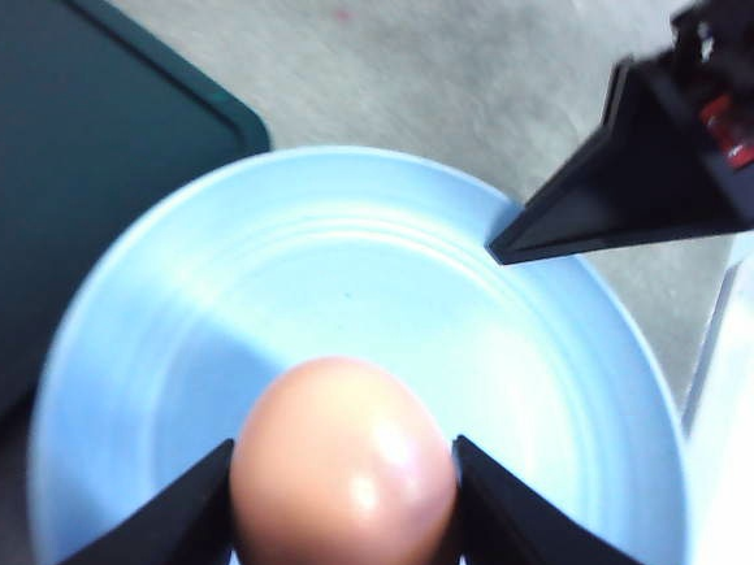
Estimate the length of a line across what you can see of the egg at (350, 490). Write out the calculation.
Physical span ~ 3.9 cm
Opposite edges: (230, 490), (456, 490)
Span in pixels = 456 - 230 = 226 px
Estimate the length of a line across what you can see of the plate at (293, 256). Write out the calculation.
Physical span ~ 18.9 cm
Opposite edges: (50, 353), (657, 368)
Span in pixels = sqrt((657 - 50)**2 + (368 - 353)**2) = 607 px
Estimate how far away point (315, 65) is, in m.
0.305
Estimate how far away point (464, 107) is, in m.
0.321
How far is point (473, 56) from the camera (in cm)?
33.9
